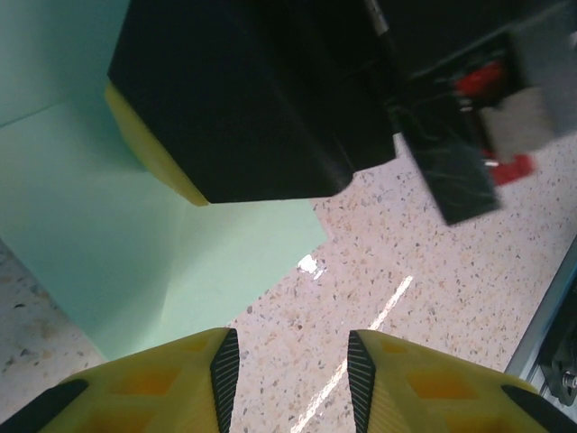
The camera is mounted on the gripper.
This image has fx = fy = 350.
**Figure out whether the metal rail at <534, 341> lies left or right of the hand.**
right

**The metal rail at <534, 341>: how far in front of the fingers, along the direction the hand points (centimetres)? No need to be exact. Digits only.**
14

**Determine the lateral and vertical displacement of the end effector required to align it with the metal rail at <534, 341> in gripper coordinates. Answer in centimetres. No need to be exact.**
right 20; down 15

